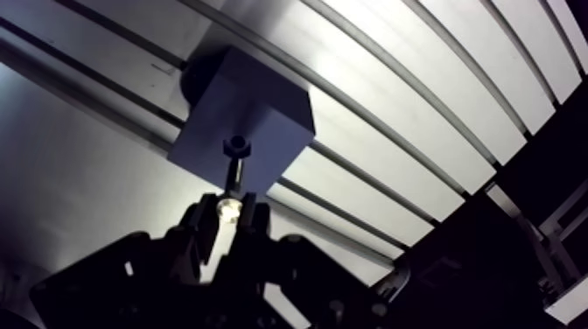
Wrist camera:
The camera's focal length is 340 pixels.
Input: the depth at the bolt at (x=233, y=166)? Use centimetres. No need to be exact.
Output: 20 cm.
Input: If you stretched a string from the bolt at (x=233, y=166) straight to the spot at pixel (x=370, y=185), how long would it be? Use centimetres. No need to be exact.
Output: 18 cm.
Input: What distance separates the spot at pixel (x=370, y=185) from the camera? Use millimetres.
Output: 329 mm.
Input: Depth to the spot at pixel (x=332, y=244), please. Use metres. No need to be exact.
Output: 0.36 m.
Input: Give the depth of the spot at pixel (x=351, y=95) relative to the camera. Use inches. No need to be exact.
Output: 11 in.
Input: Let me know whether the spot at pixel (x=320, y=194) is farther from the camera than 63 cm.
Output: No.
